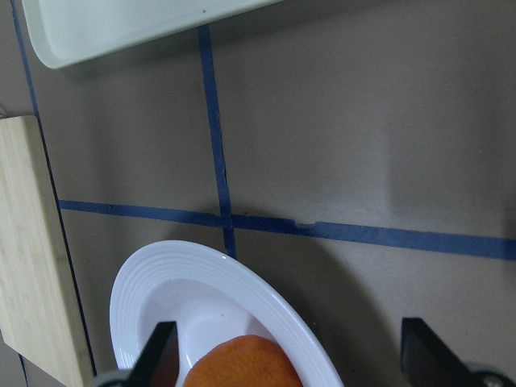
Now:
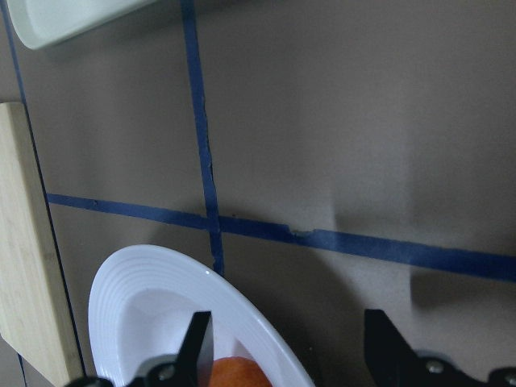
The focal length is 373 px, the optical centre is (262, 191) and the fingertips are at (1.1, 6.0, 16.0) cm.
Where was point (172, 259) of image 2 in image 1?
[193, 250]
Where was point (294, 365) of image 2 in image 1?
[308, 335]
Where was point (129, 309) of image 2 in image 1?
[150, 300]
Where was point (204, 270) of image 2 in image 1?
[224, 258]
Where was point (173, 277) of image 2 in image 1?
[195, 267]
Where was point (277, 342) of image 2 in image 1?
[292, 314]
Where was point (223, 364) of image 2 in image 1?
[241, 340]
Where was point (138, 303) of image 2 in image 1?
[157, 295]
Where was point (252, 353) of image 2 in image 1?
[267, 326]
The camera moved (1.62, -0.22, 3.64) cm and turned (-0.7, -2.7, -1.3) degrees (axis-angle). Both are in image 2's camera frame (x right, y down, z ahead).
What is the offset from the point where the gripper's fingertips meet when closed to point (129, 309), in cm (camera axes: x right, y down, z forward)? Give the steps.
Same point in image 1: (150, 300)
Lens distortion: small
Corrected for the turn = (150, 300) rotated by (0.7, 2.7, 1.3) degrees = (167, 291)
Shift in x = 167 - 129 = 38 px
Pixels from centre = 167 - 262 = -95 px
Depth = (focal length · move right - pixels from centre · move ahead) / shift = (373 · 1.62 - (-95) · 3.64) / 38 = (604.26 - (-345.8)) / 38 = 950.06 / 38 = 25.0 cm
Right of the camera = (x - centre x) · depth / focal length = (129 - 262) · 25.0 / 373 = -8.9 cm
Down from the camera = (y - centre y) · depth / focal length = (309 - 191) · 25.0 / 373 = 7.9 cm
From the fingertips = (right, down, depth) - fingertips = (-8.9, 7.9, 25.0) - (1.1, 6.0, 16.0) = (-10.0, 1.9, 9.0) cm
Would the fingertips close on that exact spot? no
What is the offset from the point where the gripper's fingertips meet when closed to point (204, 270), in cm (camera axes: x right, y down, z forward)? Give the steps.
Same point in image 1: (224, 258)
Lens distortion: small
Corrected for the turn = (224, 258) rotated by (0.7, 2.7, 1.3) degrees = (240, 252)
Shift in x = 240 - 204 = 36 px
Pixels from centre = 240 - 262 = -22 px
Depth = (focal length · move right - pixels from centre · move ahead) / shift = (373 · 1.62 - (-22) · 3.64) / 36 = (604.26 - (-80.08)) / 36 = 684.34 / 36 = 19.0 cm
Right of the camera = (x - centre x) · depth / focal length = (204 - 262) · 19.0 / 373 = -3.0 cm
Down from the camera = (y - centre y) · depth / focal length = (270 - 191) · 19.0 / 373 = 4.0 cm
From the fingertips = (right, down, depth) - fingertips = (-3.0, 4.0, 19.0) - (1.1, 6.0, 16.0) = (-4.1, -2.0, 3.0) cm
Would the fingertips close on that exact spot? no
